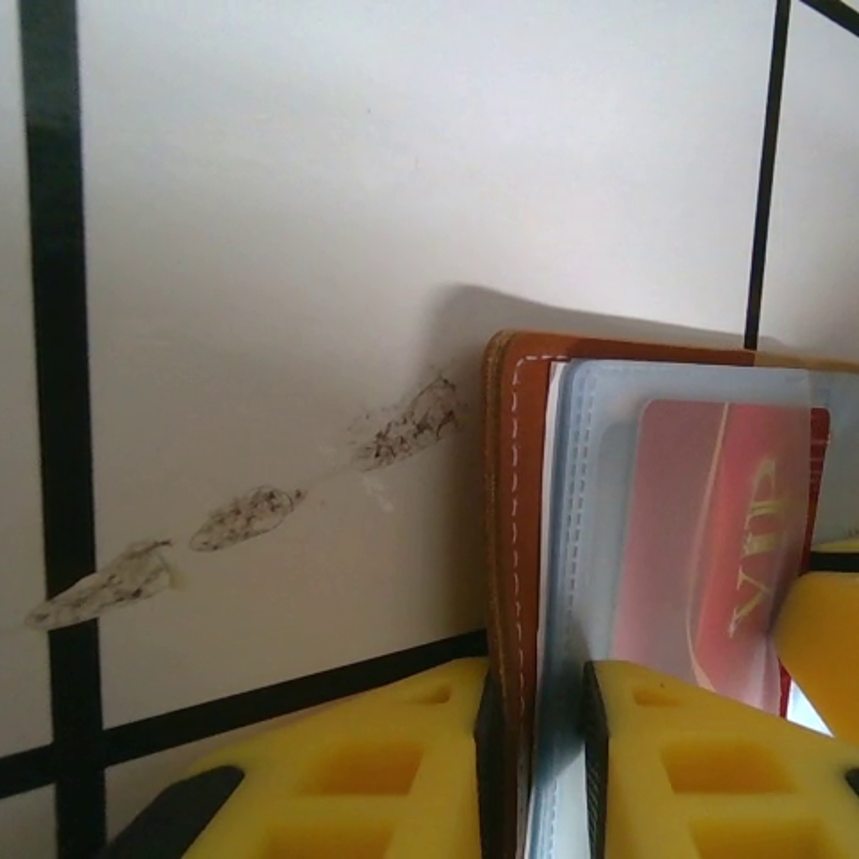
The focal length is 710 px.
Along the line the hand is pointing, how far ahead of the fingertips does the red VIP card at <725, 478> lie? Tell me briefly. I'd say 2.6 centimetres.
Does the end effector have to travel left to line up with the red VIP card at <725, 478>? no
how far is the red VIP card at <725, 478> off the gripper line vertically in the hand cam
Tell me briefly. Just 1.8 centimetres up.
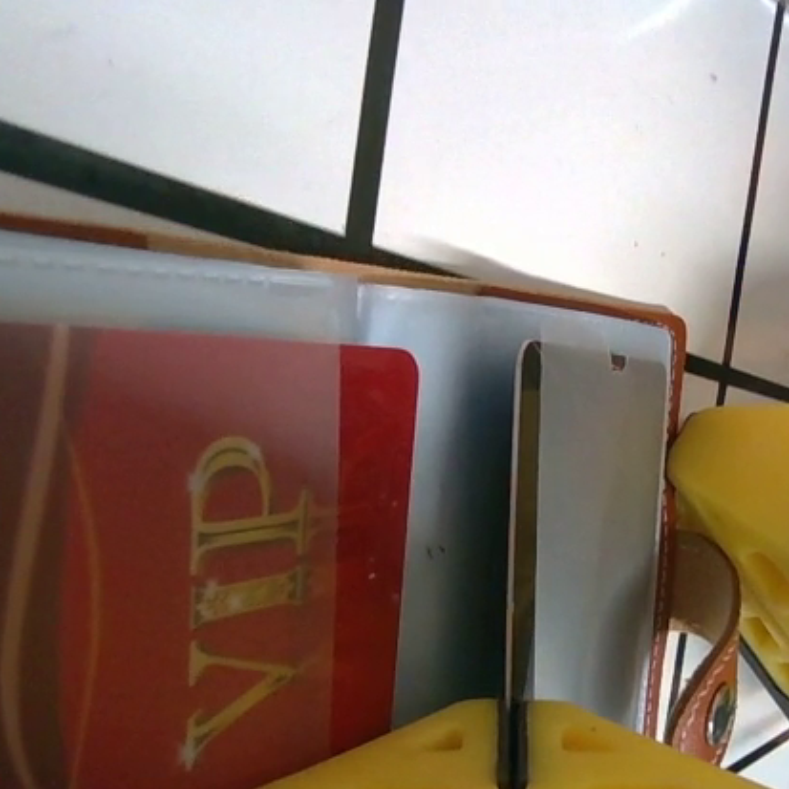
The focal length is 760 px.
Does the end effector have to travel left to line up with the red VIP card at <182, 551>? yes
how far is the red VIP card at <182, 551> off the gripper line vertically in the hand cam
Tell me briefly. Just 3.7 centimetres up.
